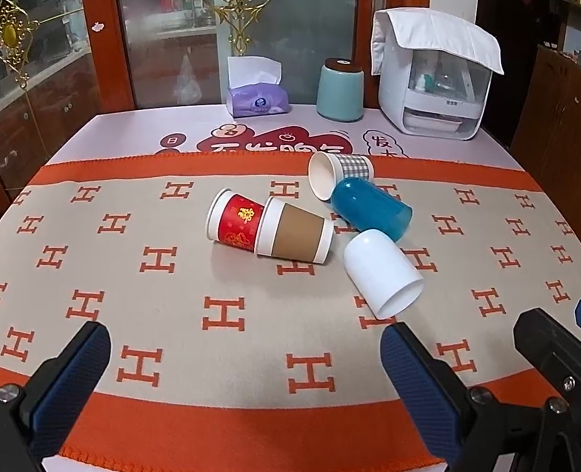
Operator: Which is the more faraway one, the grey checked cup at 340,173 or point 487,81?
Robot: Point 487,81.
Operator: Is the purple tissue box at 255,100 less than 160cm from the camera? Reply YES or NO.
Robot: YES.
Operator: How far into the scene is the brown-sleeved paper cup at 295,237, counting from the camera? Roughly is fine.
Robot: 37cm.
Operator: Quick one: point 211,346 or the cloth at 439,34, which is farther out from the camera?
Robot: The cloth at 439,34.
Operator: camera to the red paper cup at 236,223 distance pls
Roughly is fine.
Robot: 37cm.
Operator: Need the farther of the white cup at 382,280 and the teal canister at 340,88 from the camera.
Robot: The teal canister.
